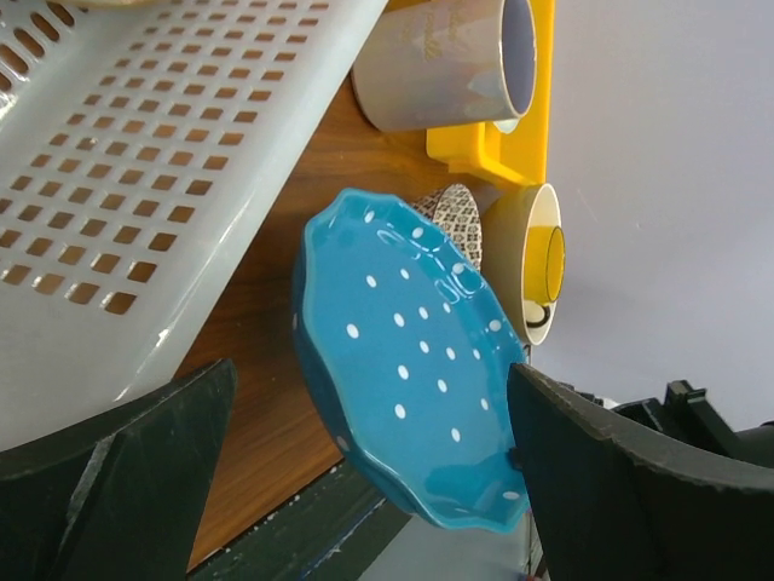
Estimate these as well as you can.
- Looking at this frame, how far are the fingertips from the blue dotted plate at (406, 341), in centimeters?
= 11.2
